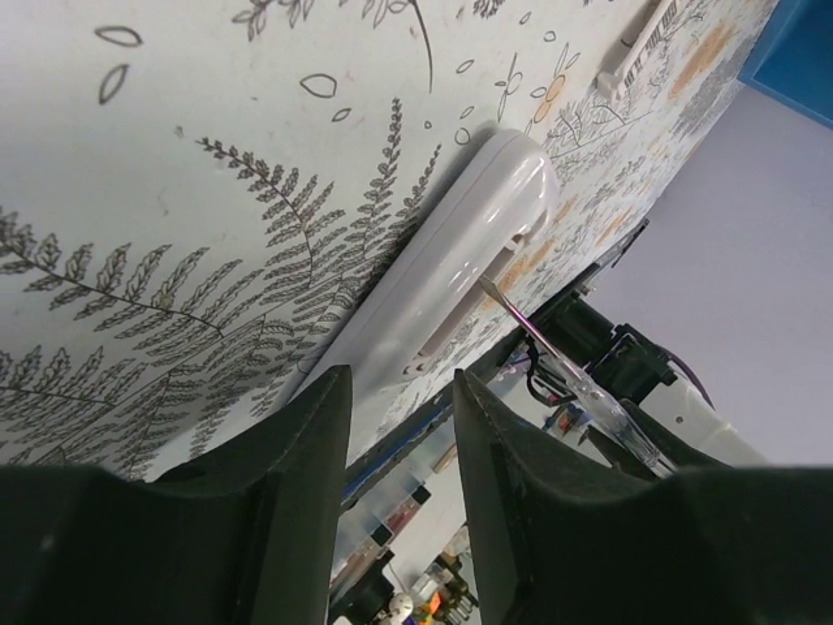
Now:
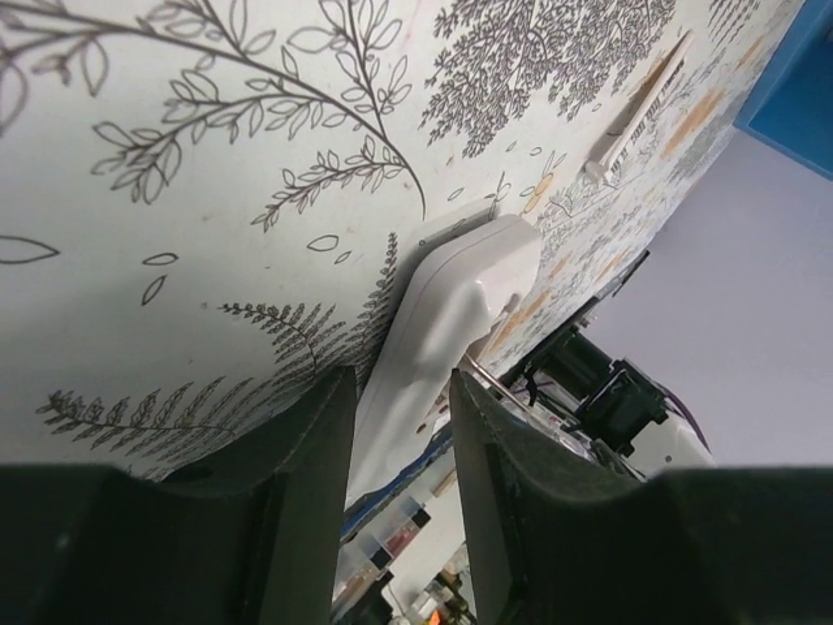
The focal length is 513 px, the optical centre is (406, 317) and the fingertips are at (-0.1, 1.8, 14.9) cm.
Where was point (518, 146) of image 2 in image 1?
[532, 21]
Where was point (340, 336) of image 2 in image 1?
[339, 230]
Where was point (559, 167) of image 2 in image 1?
[571, 69]
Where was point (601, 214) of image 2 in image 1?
[608, 153]
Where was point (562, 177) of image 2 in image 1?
[574, 86]
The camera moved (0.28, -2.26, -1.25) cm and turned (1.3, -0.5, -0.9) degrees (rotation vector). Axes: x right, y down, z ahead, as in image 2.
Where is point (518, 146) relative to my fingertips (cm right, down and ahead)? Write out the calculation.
Same point in image 1: (532, 21)
Lens distortion: small
Without the rotation = (532, 21) rotated by (-1.3, 0.5, 0.9) degrees = (540, 38)
Shift in y = 38 − 146 = -108 px
Pixels from centre = 38 − 317 = -279 px
Depth = (focal length × move down − pixels from centre × move ahead) ÷ shift = (513 × (-2.26) − (-279) × (-1.25)) ÷ (-108) = (-1159.38 − 348.75) ÷ (-108) = -1508.13 ÷ (-108) = 14.0 cm
Right of the camera = (x − centre x) × depth ÷ focal length = (518 − 406) × 14.0 ÷ 513 = 3.1 cm
Down from the camera = (y − centre y) × depth ÷ focal length = (146 − 317) × 14.0 ÷ 513 = -4.7 cm
Offset = (right, down, depth) − fingertips = (3.1, -4.7, 14.0) − (-0.1, 1.8, 14.9) = (3.2, -6.5, -0.9) cm
Between the fingers? no
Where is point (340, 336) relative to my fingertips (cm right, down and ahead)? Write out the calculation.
Same point in image 1: (339, 230)
Lens distortion: small
Without the rotation = (339, 230) rotated by (-1.3, 0.5, 0.9) degrees = (345, 241)
Shift in y = 241 − 336 = -95 px
Pixels from centre = 241 − 317 = -76 px
Depth = (focal length × move down − pixels from centre × move ahead) ÷ shift = (513 × (-2.26) − (-76) × (-1.25)) ÷ (-95) = (-1159.38 − 95) ÷ (-95) = -1254.38 ÷ (-95) = 13.2 cm
Right of the camera = (x − centre x) × depth ÷ focal length = (340 − 406) × 13.2 ÷ 513 = -1.7 cm
Down from the camera = (y − centre y) × depth ÷ focal length = (336 − 317) × 13.2 ÷ 513 = 0.5 cm
Offset = (right, down, depth) − fingertips = (-1.7, 0.5, 13.2) − (-0.1, 1.8, 14.9) = (-1.6, -1.3, -1.7) cm
Between the fingers? no
